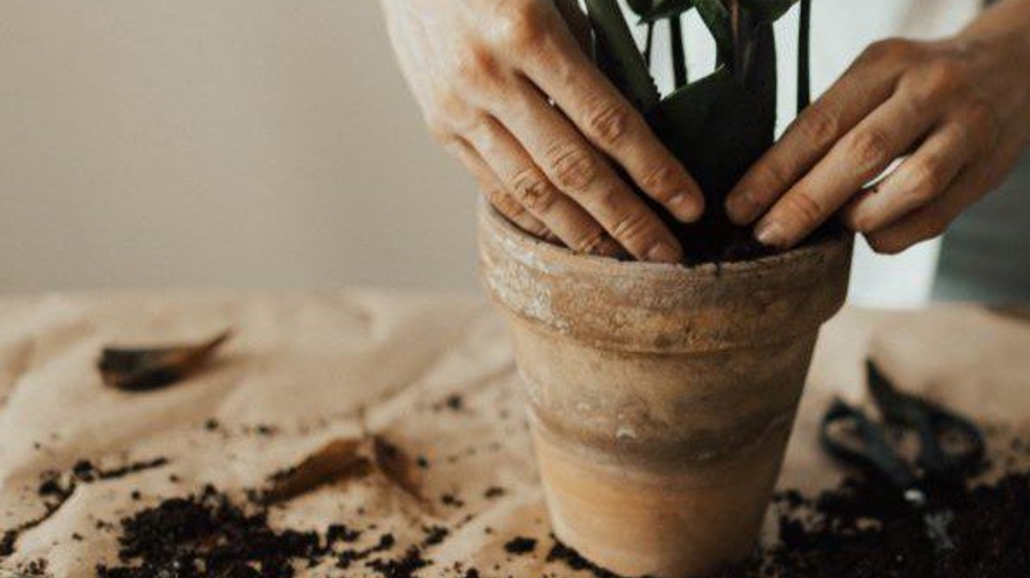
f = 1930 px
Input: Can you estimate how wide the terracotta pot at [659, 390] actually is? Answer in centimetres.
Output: ~13 cm.
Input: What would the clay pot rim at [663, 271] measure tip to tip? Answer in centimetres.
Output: ~14 cm.
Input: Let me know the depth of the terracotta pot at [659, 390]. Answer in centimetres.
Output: ~78 cm.
